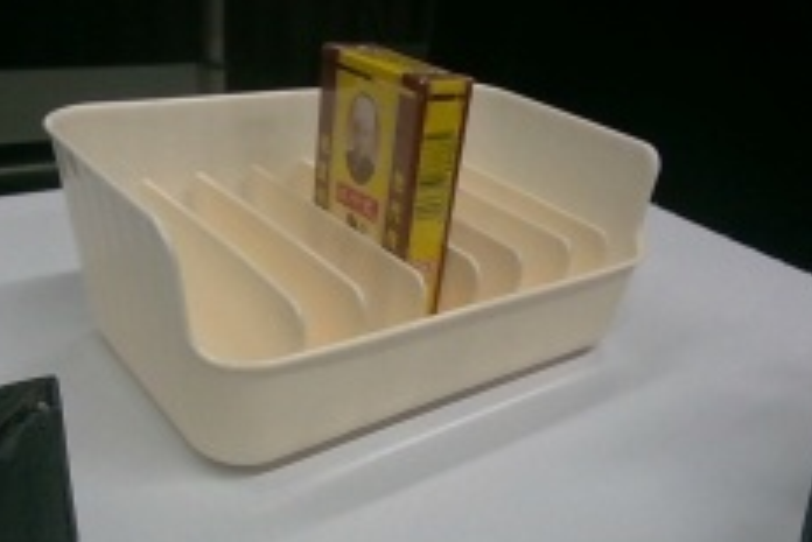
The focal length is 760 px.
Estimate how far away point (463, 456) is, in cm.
29.1
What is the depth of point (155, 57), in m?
1.975
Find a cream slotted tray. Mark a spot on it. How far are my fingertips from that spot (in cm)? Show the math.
Where the fingertips would meet: at (432, 435), depth ~ 11.4 cm
Cream slotted tray: at (271, 337), depth ~ 26.2 cm
Forward = object depth - fingertip depth = 26.2 - 11.4 = 14.8 cm
Right of the fingertips ~ -4.3 cm
Down from the fingertips ~ -2.4 cm
Total distance = sqrt(forward**2 + right**2 + down**2) = sqrt(14.8**2 + (-4.3)**2 + (-2.4)**2) = 15.6 cm
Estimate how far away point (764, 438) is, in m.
0.322
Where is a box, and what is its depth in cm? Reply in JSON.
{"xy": [390, 131], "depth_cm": 26.7}
